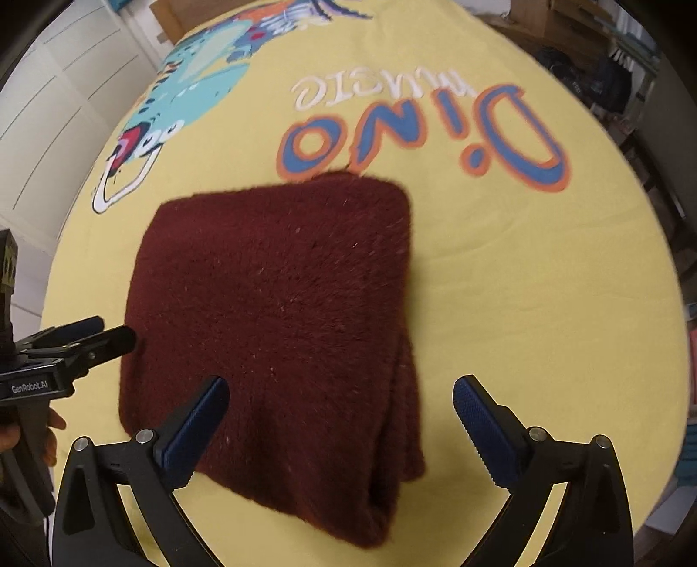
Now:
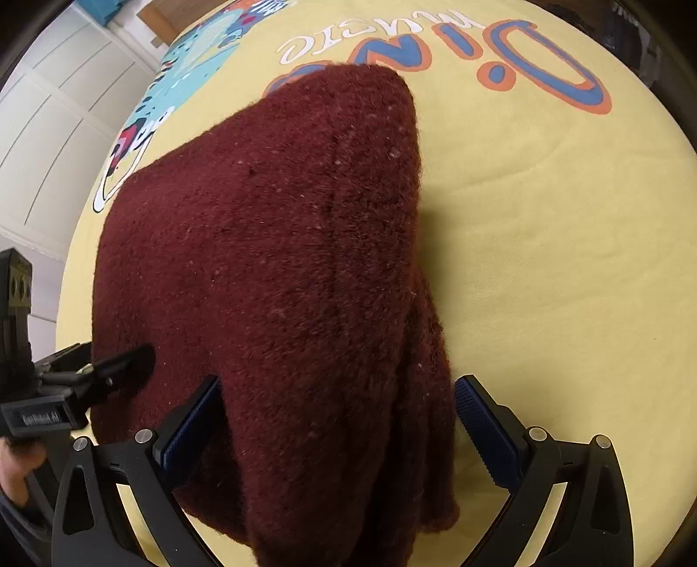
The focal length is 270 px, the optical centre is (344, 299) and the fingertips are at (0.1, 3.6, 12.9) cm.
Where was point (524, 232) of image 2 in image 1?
[472, 291]
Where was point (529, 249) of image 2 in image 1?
[473, 302]
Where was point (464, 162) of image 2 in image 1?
[439, 238]
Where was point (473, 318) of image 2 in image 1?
[432, 344]
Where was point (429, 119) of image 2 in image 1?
[419, 199]
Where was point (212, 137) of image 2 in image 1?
[262, 196]
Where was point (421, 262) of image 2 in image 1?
[401, 306]
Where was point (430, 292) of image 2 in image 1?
[406, 326]
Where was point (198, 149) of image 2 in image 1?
[246, 200]
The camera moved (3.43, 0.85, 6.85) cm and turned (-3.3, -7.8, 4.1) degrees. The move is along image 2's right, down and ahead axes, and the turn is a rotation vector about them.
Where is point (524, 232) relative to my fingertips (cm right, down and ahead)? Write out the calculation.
Match in image 1: (472, 291)
Lens distortion: too large to triangulate
Depth by eye: about 11.3 cm
Right of the camera: about 9.3 cm
Down from the camera: about -3.4 cm
Offset = (right, down, depth) - fingertips = (9.3, -3.4, 11.3) - (0.1, 3.6, 12.9) = (9.2, -7.0, -1.6) cm
Between the fingers? no
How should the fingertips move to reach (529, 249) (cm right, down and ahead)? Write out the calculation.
Match in image 1: (473, 302)
Lens distortion: too large to triangulate
Depth by eye: about 11.1 cm
Right of the camera: about 9.3 cm
Down from the camera: about -2.5 cm
Offset = (right, down, depth) - fingertips = (9.3, -2.5, 11.1) - (0.1, 3.6, 12.9) = (9.2, -6.1, -1.8) cm
Between the fingers? no
